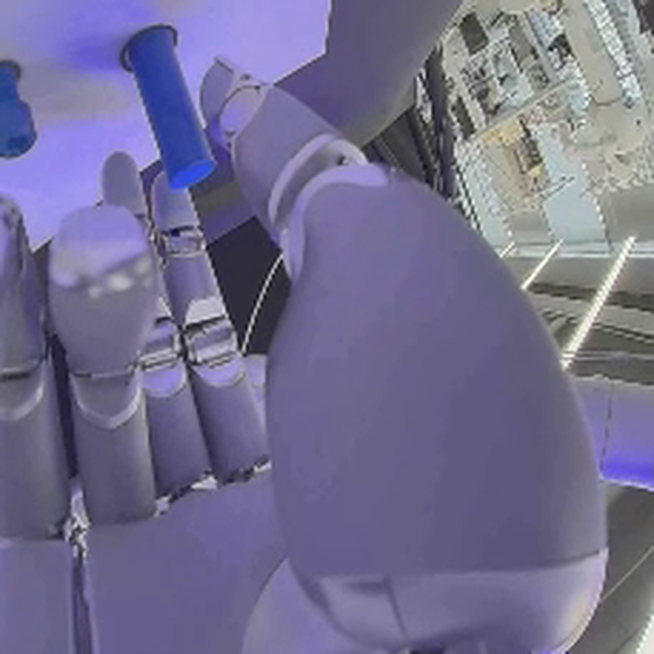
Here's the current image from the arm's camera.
- Camera-to-spot at (47, 184) range?
(A) 144 millimetres (B) 38 millimetres (C) 19 millimetres (D) 74 millimetres
- (A) 144 millimetres
- Which lies at the greater depth: the spot at (281, 78) or the spot at (361, 109)?
(A) the spot at (281, 78) (B) the spot at (361, 109)
- (B) the spot at (361, 109)
- Depth to the spot at (135, 121), please.
(A) 150 millimetres (B) 246 millimetres
- (A) 150 millimetres
- Checking: how far is the spot at (329, 98) from my camera right now?
(A) 1298 millimetres (B) 623 millimetres (C) 143 millimetres (D) 299 millimetres
- (D) 299 millimetres
- If I'm looking through this camera, how far away is the spot at (75, 15)?
(A) 77 millimetres (B) 111 millimetres
- (A) 77 millimetres
- Let me know the depth of the spot at (529, 167).
(A) 2939 millimetres (B) 1956 millimetres
- (A) 2939 millimetres
